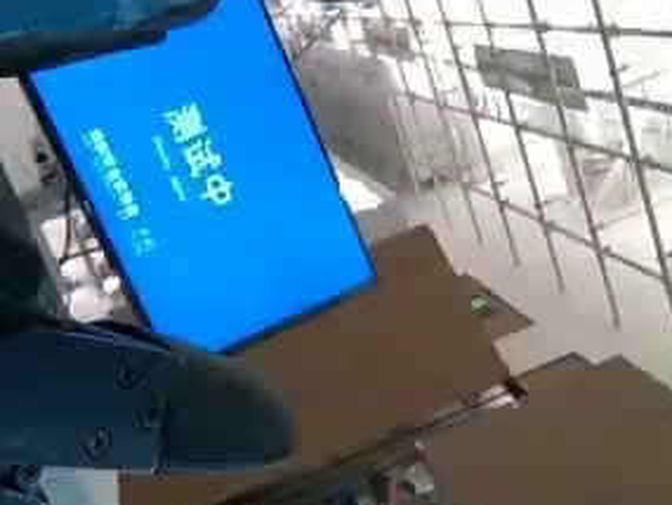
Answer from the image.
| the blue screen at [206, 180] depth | 4 feet |
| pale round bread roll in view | No |
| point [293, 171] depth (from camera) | 4 feet |
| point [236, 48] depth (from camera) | 4 feet |
